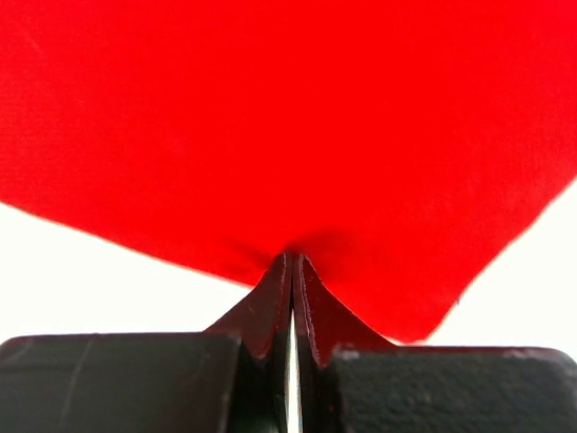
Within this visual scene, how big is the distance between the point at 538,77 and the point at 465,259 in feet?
0.217

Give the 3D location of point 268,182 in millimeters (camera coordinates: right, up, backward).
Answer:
(-6, 11, -133)

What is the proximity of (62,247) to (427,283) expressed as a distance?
0.141 meters

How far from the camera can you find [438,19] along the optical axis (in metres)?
0.106

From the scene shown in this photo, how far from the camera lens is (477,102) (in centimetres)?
11.7

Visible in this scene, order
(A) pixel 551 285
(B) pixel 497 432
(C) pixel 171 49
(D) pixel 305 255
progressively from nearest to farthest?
(B) pixel 497 432 < (C) pixel 171 49 < (D) pixel 305 255 < (A) pixel 551 285

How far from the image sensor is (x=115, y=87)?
0.390 feet

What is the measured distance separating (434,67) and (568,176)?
6.0cm

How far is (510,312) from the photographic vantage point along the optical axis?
0.173 metres

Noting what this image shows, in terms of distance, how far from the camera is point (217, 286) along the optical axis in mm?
167

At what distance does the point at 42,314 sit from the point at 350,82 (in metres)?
0.168

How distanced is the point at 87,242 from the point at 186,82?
76mm

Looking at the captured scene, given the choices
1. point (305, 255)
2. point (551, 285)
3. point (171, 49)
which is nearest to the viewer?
point (171, 49)

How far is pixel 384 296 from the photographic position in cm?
15.9

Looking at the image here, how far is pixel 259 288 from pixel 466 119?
0.077 meters

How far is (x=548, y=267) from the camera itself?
15.7 cm

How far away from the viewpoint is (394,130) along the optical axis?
0.122m

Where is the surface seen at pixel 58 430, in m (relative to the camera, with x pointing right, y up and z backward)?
(-0.017, -0.015, -0.030)

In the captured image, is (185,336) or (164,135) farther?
(164,135)

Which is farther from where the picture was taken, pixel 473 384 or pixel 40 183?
pixel 40 183

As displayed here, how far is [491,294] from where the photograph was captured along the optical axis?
0.166m

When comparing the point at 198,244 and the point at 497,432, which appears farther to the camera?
the point at 198,244

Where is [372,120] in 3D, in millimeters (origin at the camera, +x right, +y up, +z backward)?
(25, 28, -121)
